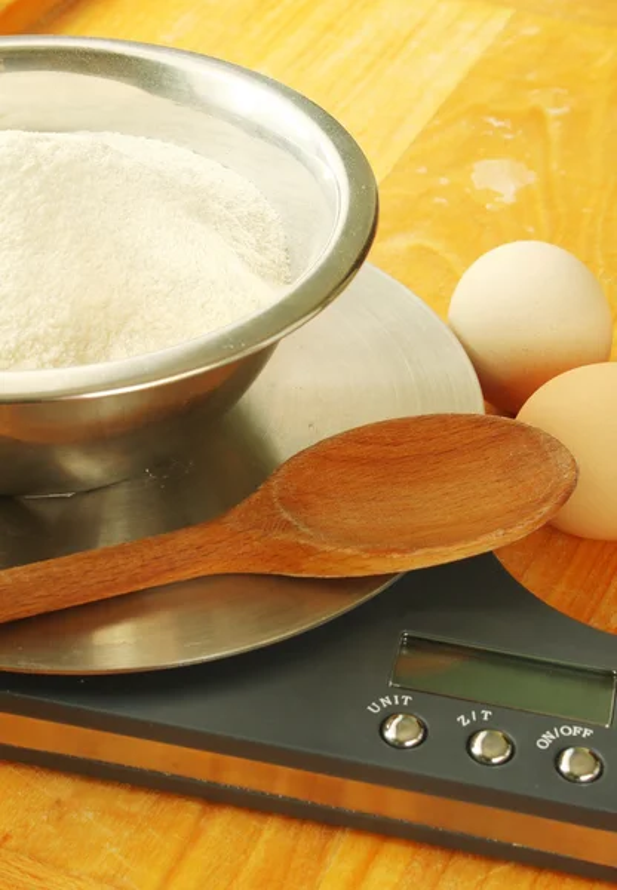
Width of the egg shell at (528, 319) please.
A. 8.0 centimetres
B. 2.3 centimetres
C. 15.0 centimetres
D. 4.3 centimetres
D.
